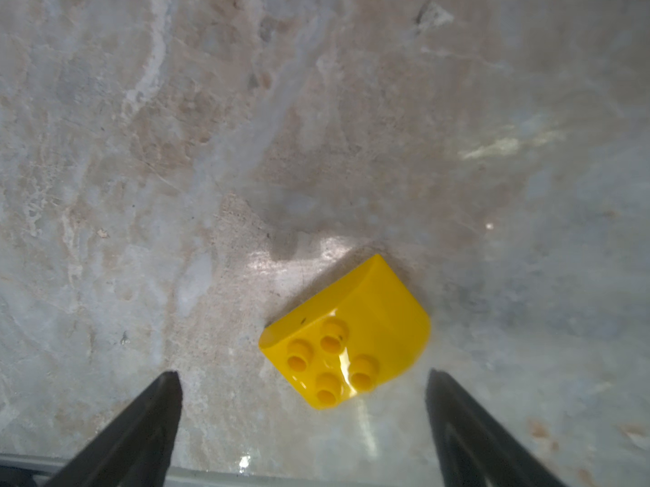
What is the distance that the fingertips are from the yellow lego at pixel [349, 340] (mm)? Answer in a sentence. The straight-line distance between the gripper tips and the yellow lego at pixel [349, 340] is 20 mm.
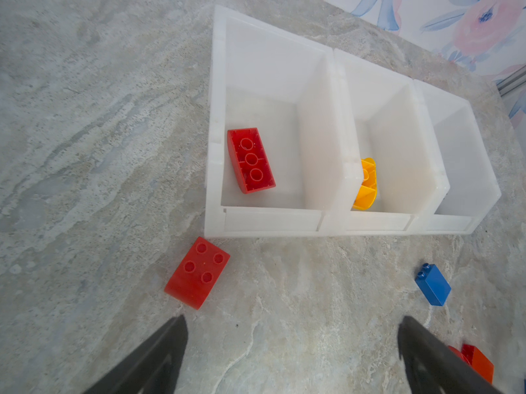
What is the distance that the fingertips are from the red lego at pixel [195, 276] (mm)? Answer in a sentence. The straight-line distance between the gripper tips and the red lego at pixel [195, 276] is 116 mm.
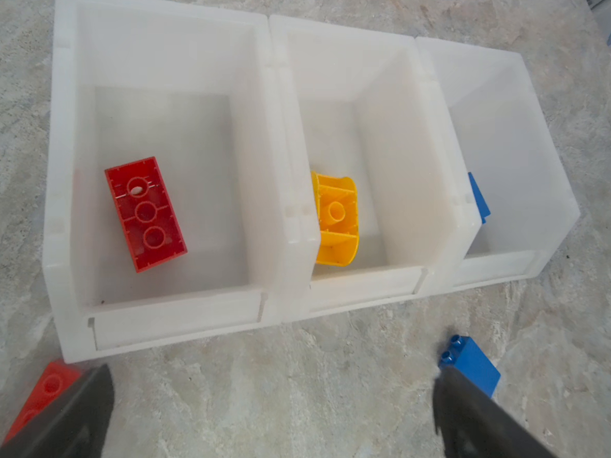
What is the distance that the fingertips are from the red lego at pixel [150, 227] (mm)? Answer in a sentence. The straight-line distance between the gripper tips and the red lego at pixel [150, 227] is 147 mm.
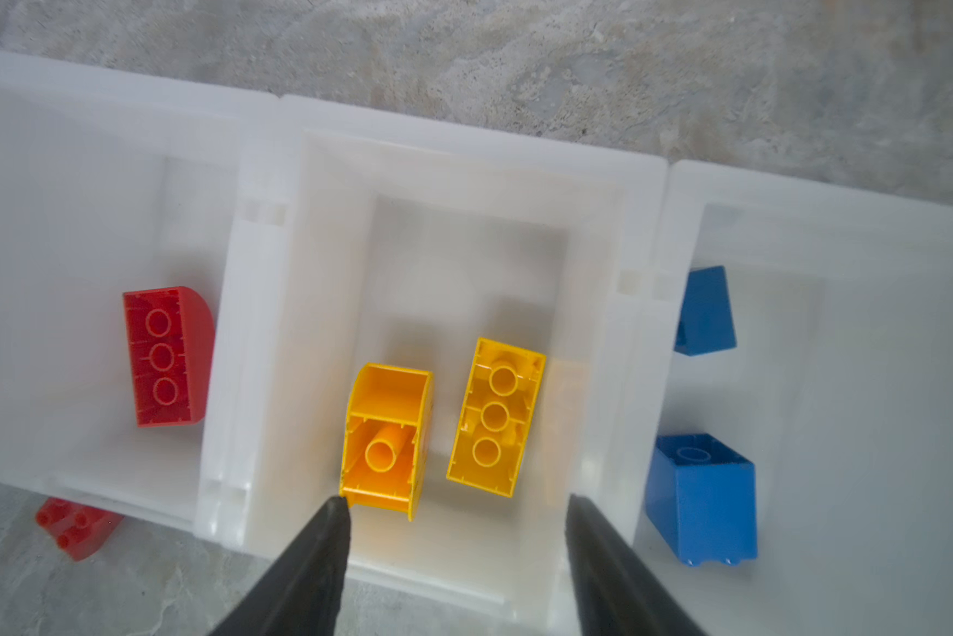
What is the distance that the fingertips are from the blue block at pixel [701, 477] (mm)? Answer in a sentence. The straight-line distance between the gripper tips and the blue block at pixel [701, 477] is 117 mm.
